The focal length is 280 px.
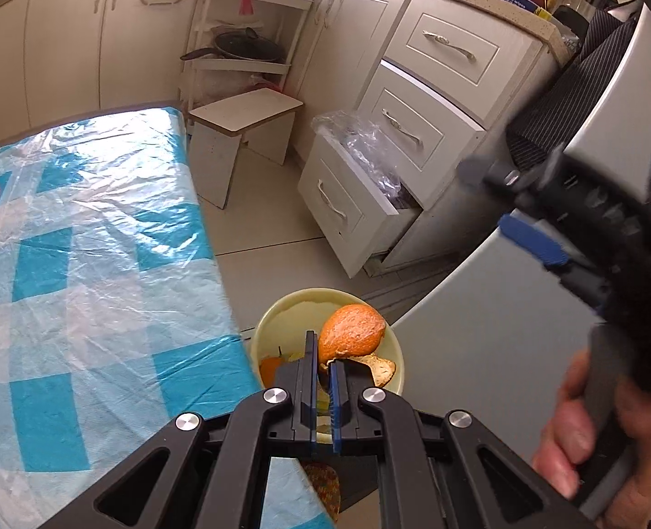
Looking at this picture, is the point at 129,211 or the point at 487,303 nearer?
the point at 129,211

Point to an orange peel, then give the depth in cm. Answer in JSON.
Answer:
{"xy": [352, 333], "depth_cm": 10.3}

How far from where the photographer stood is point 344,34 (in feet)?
2.003

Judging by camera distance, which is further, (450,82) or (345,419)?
(450,82)

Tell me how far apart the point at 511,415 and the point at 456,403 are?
0.112 metres

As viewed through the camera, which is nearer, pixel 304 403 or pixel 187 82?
pixel 304 403

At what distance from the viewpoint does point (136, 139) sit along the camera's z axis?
223mm

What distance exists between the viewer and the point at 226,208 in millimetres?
787

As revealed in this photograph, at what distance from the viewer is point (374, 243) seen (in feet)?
1.947

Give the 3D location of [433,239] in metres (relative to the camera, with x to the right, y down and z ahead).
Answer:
(0.292, -0.068, 0.725)

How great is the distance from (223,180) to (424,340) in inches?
24.92

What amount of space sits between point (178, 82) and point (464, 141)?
1.105m

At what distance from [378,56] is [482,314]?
622mm

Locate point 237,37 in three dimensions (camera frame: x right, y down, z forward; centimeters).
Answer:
(-31.6, -83.7, 74.7)

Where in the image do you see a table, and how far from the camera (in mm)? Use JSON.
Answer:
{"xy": [91, 255], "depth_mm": 144}

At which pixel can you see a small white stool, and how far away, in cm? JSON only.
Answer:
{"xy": [247, 122], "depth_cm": 63.2}

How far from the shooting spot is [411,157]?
1.835 feet

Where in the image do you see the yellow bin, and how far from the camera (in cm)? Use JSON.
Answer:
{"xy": [274, 319], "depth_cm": 37.9}

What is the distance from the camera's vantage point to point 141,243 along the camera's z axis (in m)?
0.164

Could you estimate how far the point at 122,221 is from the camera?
0.549ft

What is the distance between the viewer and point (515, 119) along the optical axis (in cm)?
39.1
